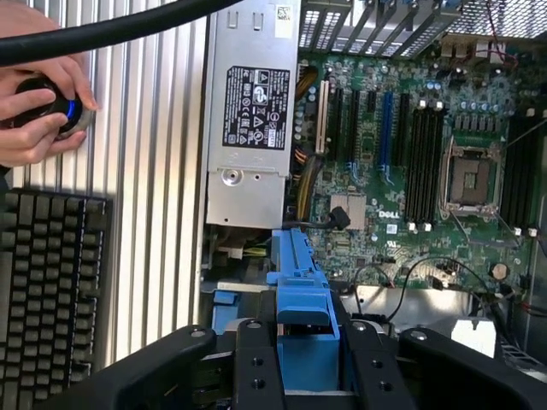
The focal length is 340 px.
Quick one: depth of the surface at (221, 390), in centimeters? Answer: ~10.2 centimeters
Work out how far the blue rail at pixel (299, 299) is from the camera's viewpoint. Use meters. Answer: ~0.118 meters
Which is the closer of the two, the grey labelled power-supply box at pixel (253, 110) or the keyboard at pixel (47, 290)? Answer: the grey labelled power-supply box
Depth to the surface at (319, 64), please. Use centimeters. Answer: ~41.6 centimeters
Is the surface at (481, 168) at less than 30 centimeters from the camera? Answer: no
